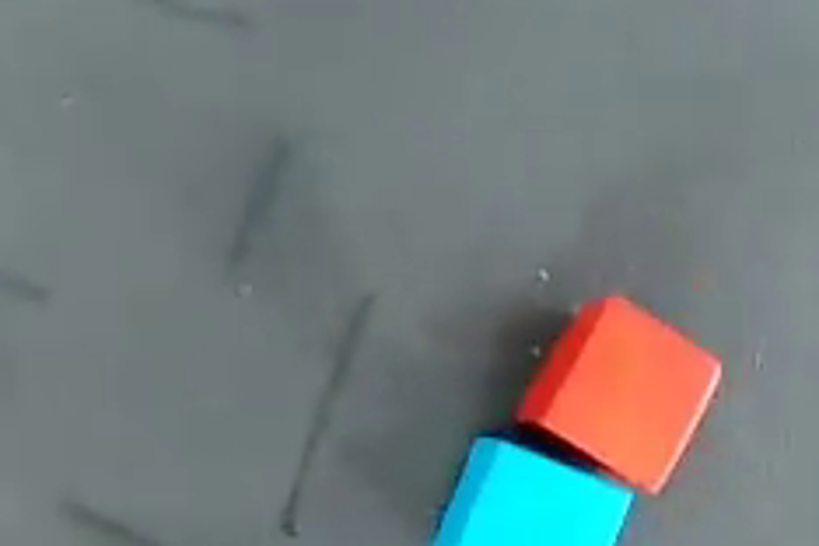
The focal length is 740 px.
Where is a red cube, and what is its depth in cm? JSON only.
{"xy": [621, 390], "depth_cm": 14.4}
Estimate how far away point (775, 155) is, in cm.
18.2
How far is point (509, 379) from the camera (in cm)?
17.2
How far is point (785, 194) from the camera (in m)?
0.181
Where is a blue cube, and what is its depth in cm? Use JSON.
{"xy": [526, 537], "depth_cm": 13.8}
